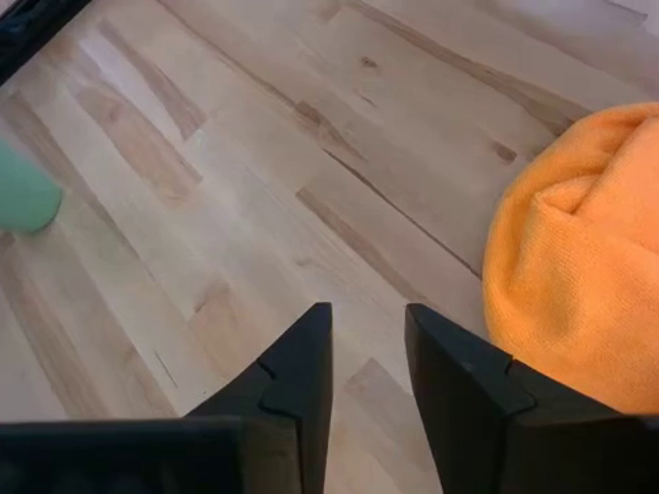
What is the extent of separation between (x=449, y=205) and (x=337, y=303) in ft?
0.348

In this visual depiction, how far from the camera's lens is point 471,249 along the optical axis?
300 millimetres

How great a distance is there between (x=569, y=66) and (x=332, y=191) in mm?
199

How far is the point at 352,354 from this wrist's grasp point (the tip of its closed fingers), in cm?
19.8

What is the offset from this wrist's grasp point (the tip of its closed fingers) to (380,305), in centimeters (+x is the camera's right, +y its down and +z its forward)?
(2.3, 2.1, 19.7)

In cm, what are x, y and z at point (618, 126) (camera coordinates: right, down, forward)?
(17.5, -7.3, 26.6)

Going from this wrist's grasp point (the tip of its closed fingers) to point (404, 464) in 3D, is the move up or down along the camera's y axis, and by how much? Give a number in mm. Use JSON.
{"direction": "down", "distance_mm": 112}

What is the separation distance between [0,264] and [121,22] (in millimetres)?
295

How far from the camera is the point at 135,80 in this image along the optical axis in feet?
1.546

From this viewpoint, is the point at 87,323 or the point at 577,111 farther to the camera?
the point at 87,323

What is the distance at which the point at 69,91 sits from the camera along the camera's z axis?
1.635 feet

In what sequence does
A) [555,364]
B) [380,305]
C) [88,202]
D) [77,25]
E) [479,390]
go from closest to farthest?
1. [479,390]
2. [555,364]
3. [380,305]
4. [88,202]
5. [77,25]

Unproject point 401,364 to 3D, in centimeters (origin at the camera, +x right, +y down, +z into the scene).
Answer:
(4.7, 7.5, 28.7)

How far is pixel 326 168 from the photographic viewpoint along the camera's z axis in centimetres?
36.0

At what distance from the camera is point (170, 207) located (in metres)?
0.397

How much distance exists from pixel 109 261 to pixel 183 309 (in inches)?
3.82

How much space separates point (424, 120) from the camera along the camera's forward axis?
0.349 meters

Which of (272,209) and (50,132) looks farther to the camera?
(50,132)

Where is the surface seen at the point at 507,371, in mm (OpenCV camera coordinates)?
(29, 20, 72)

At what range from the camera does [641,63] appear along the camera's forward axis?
31.2 cm

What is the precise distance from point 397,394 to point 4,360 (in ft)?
1.136

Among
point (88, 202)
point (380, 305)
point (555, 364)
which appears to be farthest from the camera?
point (88, 202)

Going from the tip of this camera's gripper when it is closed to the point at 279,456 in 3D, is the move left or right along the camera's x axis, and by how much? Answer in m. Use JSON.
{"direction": "left", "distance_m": 0.017}

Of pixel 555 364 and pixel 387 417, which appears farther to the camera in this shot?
pixel 387 417

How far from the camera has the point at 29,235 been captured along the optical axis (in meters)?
0.439

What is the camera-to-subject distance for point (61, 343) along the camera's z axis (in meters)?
0.381

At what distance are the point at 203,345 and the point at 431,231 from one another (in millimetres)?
188
